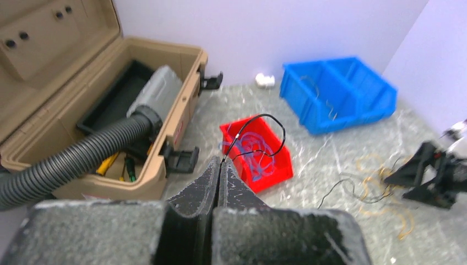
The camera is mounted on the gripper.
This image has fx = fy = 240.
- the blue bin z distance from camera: 74.9 cm
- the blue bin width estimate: 34.0 cm
